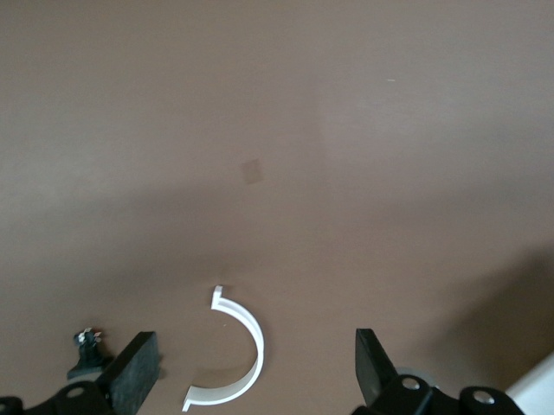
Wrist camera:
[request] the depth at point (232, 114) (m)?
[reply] 0.423 meters.
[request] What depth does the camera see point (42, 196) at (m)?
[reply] 0.434 meters.
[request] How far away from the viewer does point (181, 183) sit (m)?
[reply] 0.437 meters.
